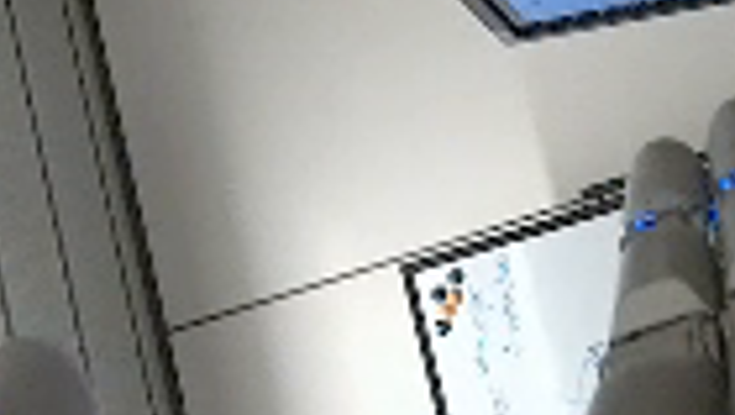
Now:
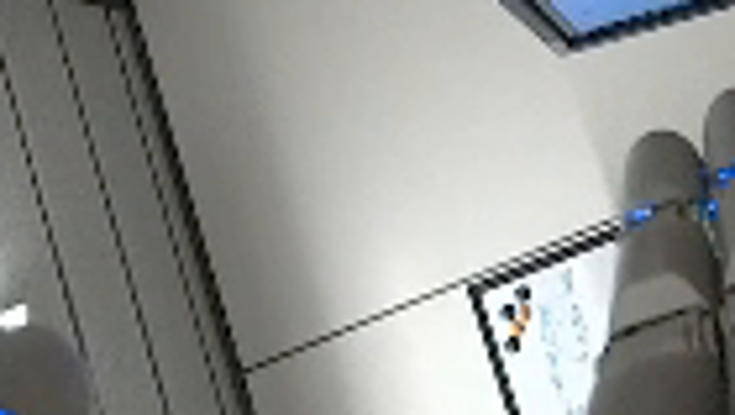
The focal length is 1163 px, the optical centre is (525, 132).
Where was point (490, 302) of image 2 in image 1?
[423, 281]
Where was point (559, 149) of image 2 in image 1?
[503, 135]
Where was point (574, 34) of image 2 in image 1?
[522, 24]
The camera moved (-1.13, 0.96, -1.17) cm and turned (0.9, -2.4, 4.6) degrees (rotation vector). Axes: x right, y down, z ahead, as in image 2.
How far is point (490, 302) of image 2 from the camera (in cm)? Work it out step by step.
Match in image 1: (423, 281)
Lens distortion: small, but non-square pixels can throw off triangulation
Estimated depth ≈ 209.5 cm
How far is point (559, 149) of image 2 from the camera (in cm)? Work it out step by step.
Match in image 1: (503, 135)
Lens distortion: small
Corrected for the turn = (503, 135) rotated by (-0.9, 2.4, -4.6) degrees = (553, 153)
Parallax in x = 553 - 559 = -6 px, too small to triangulate
Estimated depth ≈ 232.8 cm
